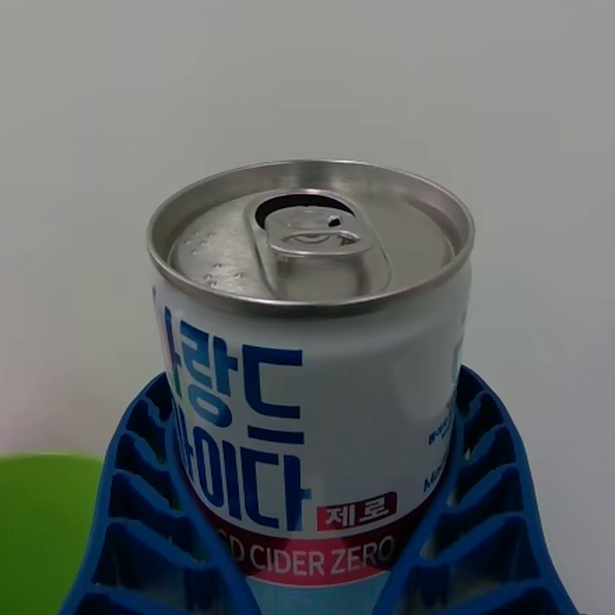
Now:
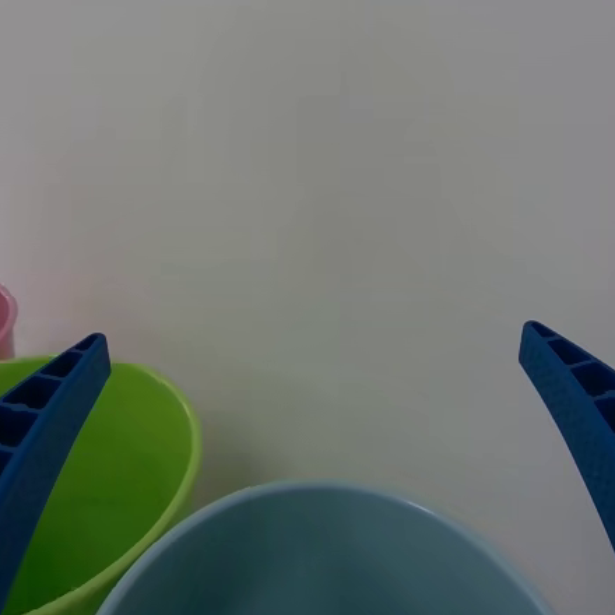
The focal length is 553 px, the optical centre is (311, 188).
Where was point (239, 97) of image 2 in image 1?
[197, 177]
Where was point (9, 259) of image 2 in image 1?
out of view
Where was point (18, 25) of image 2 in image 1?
out of view
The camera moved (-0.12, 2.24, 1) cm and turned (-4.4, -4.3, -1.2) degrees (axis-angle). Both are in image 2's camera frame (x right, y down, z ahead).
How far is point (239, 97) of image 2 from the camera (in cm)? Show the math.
In image 1: (197, 177)
Lens distortion: small
Corrected for the turn = (197, 177) rotated by (4.4, 4.3, 1.2) degrees = (240, 133)
Shift in y = 133 - 97 = 36 px
Pixels from centre = 133 - 188 = -55 px
Depth = (focal length * move down - pixels from centre * move ahead) / shift = (553 * 2.24 - (-55) * 1) / 36 = (1238.72 - (-55)) / 36 = 1293.72 / 36 = 35.9 cm
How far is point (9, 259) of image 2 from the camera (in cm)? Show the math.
In image 1: out of view, so can't triangulate
Depth ~ 46.9 cm
